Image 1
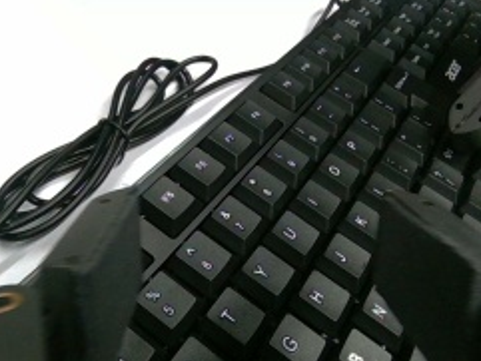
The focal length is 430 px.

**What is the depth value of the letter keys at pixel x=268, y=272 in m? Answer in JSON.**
{"result_m": 0.139}

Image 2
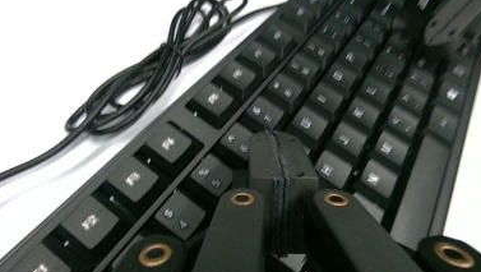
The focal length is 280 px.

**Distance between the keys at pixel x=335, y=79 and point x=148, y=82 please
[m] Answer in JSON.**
{"result_m": 0.095}

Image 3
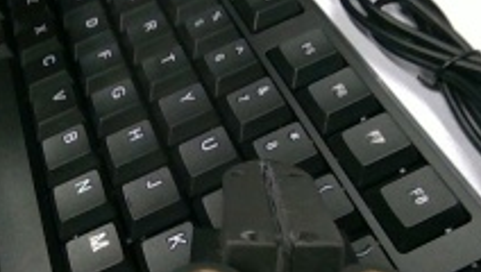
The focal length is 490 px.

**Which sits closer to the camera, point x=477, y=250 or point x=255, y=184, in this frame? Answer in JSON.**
{"result": "point x=255, y=184"}

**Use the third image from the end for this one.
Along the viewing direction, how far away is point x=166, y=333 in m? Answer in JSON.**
{"result_m": 0.121}

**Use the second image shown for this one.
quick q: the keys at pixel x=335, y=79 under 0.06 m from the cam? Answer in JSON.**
{"result": false}

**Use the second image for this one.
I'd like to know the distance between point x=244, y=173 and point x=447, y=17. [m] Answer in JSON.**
{"result_m": 0.152}

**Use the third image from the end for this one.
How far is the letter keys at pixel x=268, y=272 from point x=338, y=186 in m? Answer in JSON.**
{"result_m": 0.051}

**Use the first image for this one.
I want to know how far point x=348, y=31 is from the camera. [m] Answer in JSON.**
{"result_m": 0.243}

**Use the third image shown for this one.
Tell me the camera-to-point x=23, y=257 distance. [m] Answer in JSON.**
{"result_m": 0.130}

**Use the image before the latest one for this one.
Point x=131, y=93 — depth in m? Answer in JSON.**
{"result_m": 0.146}

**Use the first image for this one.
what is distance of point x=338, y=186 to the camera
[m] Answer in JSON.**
{"result_m": 0.171}

